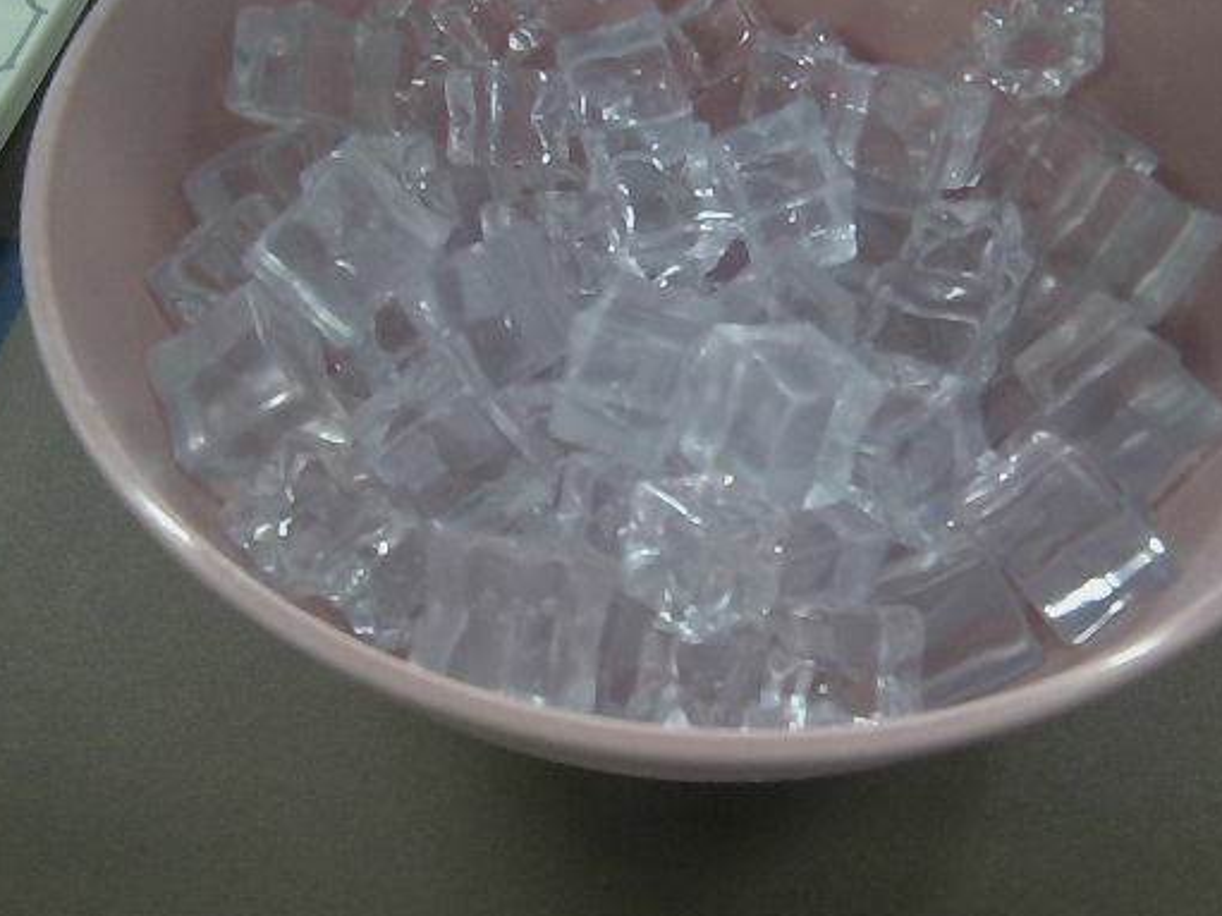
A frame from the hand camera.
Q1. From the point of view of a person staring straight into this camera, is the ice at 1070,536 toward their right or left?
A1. left

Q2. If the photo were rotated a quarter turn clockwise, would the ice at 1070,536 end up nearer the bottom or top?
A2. bottom

